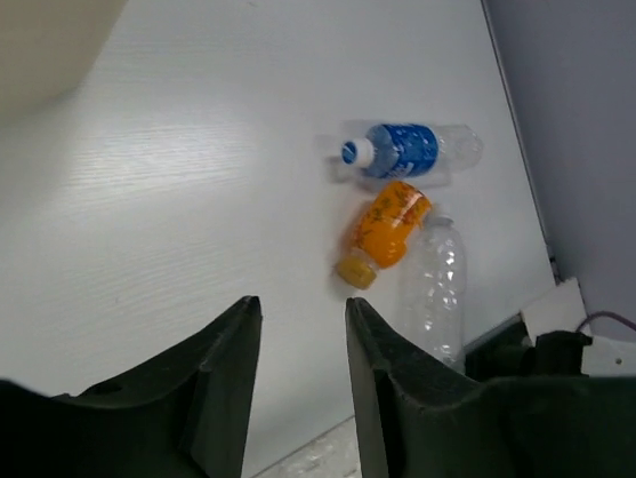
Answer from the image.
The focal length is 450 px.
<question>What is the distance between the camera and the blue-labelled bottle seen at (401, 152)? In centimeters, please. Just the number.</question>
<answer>51.5</answer>
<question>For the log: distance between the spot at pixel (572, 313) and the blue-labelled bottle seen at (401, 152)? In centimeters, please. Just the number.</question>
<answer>48.4</answer>
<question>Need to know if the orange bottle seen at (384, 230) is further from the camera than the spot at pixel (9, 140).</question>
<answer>yes</answer>
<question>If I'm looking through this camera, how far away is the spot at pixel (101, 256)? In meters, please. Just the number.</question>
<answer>0.355</answer>
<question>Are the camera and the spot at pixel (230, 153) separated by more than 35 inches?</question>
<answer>no</answer>
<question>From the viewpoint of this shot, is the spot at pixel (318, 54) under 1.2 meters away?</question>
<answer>yes</answer>
